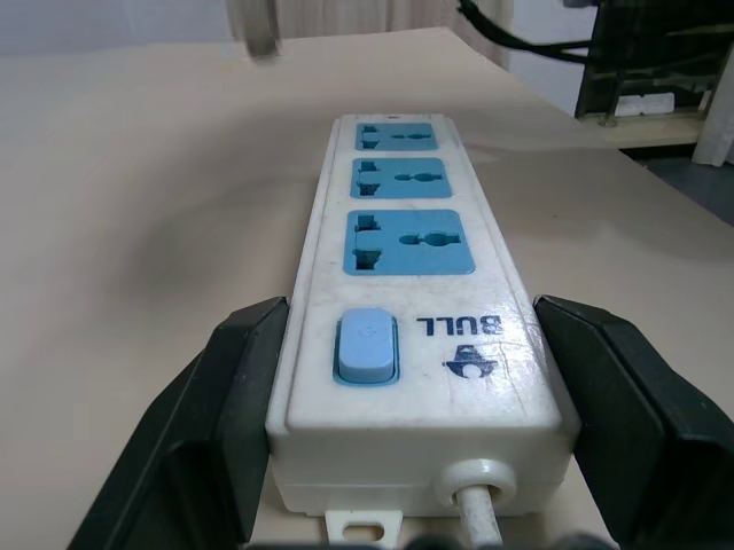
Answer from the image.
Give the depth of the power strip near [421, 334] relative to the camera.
3.6 inches
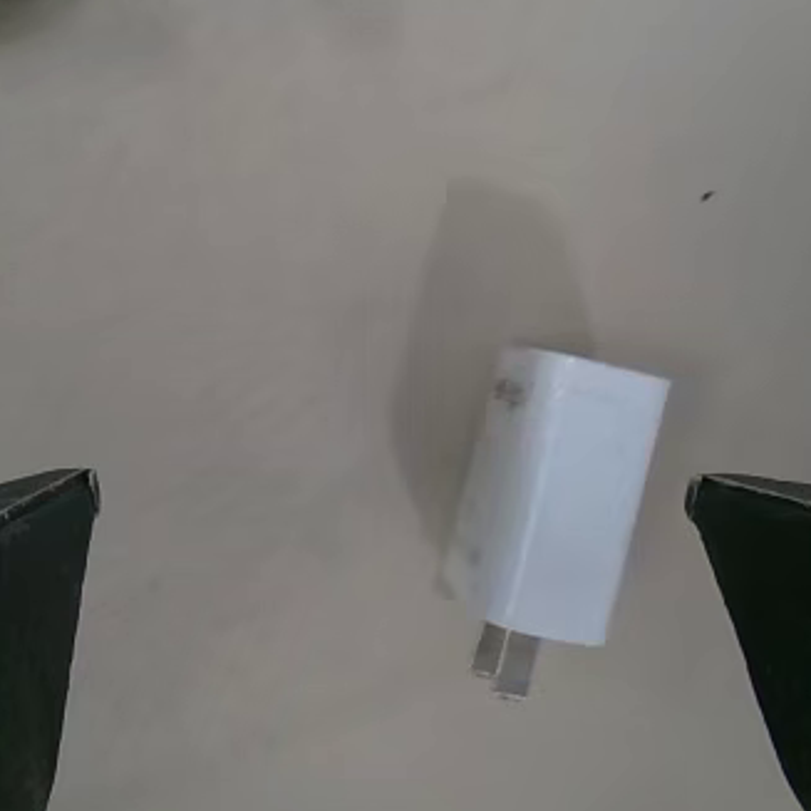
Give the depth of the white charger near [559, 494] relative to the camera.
6.7 inches
